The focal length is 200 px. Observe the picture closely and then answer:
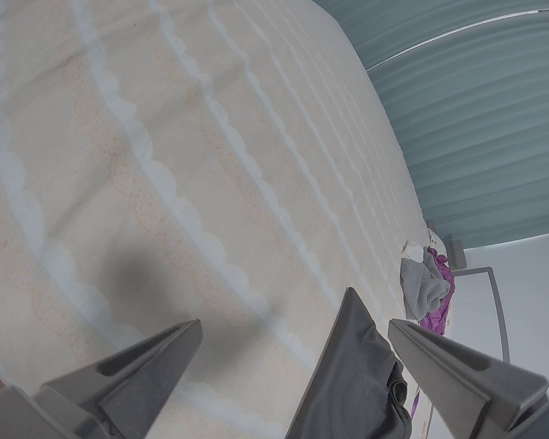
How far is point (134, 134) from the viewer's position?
0.113m

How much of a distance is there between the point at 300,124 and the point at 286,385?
292 millimetres

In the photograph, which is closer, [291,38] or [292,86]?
[292,86]

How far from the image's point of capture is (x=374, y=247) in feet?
1.131

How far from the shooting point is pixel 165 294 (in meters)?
0.109

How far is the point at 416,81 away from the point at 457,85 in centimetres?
27.9

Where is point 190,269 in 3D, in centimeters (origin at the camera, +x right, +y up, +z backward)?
(-5.3, -3.1, -12.4)

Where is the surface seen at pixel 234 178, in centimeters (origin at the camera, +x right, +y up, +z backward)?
(-3.3, 3.3, -16.4)

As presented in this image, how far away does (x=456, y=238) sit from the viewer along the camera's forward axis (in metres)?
1.387

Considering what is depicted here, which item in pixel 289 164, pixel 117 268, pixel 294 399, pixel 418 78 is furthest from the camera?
pixel 418 78

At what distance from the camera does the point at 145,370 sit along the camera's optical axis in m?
0.051

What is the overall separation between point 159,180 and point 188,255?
0.167ft

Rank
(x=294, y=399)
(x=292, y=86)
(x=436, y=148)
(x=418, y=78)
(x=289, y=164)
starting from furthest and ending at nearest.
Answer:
1. (x=436, y=148)
2. (x=418, y=78)
3. (x=292, y=86)
4. (x=289, y=164)
5. (x=294, y=399)

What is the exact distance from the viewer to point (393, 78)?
3.557 ft

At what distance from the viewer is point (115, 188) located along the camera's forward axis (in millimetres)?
101

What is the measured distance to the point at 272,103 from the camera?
221mm

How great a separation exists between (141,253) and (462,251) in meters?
2.096

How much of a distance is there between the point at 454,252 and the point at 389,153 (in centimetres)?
139.1

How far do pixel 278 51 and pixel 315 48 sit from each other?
0.218 meters

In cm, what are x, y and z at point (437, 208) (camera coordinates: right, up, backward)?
(134.1, 10.2, -137.9)

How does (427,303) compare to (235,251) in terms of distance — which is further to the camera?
(427,303)

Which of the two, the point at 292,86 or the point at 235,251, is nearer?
the point at 235,251

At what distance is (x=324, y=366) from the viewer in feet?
0.582
